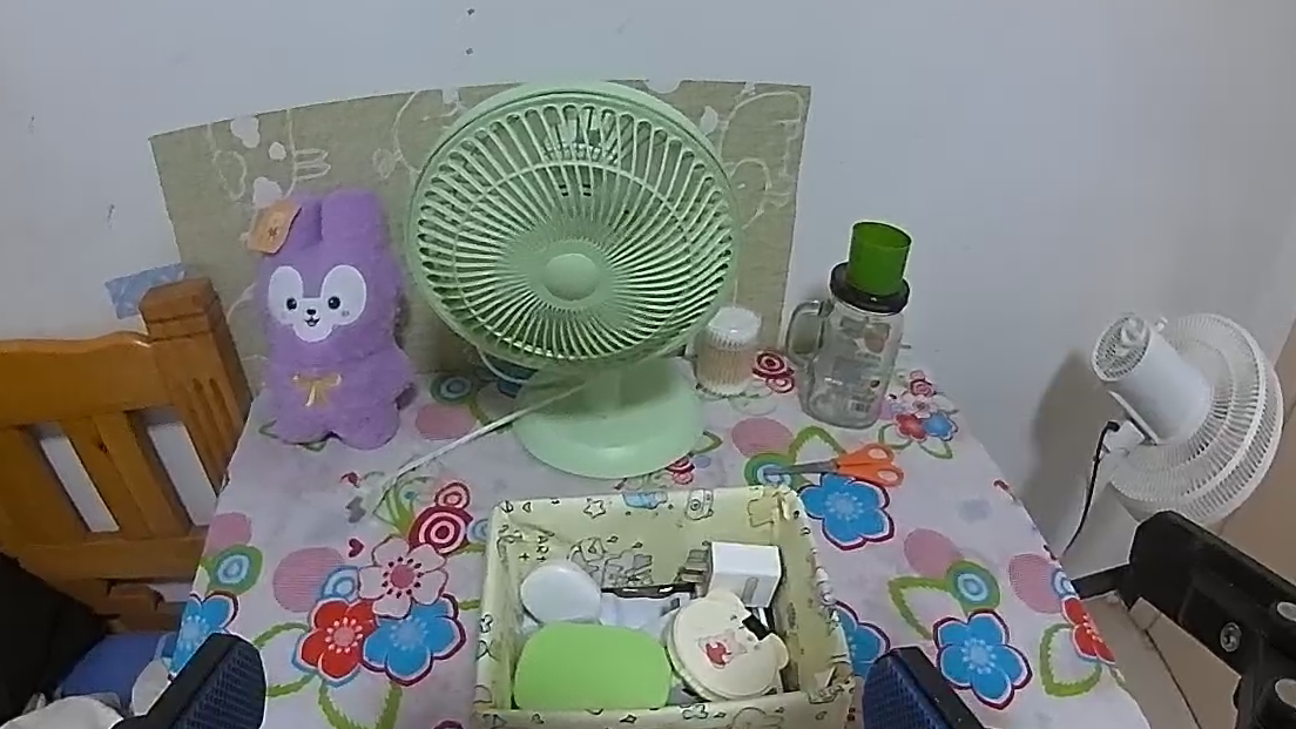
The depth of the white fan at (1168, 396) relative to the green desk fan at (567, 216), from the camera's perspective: farther.
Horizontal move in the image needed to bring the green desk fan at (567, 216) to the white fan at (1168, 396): right.
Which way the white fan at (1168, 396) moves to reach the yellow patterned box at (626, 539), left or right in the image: left.
